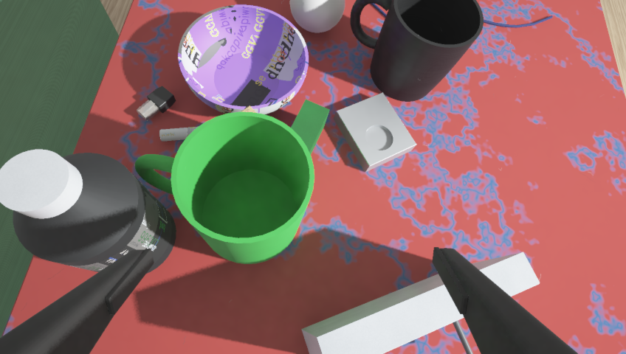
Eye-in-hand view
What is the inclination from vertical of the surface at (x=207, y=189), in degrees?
around 1°

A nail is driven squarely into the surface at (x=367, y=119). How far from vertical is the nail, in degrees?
around 0°

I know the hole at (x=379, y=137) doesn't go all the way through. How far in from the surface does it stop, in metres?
around 0.004 m

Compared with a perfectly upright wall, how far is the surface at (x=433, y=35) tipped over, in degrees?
around 4°

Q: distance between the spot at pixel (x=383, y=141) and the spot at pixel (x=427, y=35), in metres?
around 0.130 m

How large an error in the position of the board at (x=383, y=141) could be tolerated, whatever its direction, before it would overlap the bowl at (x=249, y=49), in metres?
around 0.041 m

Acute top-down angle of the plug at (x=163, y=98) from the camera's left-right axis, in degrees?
around 52°

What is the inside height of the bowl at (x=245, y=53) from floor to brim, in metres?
around 0.036 m

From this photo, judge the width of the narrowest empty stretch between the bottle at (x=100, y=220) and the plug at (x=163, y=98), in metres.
around 0.073 m

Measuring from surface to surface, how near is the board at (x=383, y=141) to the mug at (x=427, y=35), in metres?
around 0.009 m

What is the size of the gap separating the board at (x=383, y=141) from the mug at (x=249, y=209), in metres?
around 0.070 m

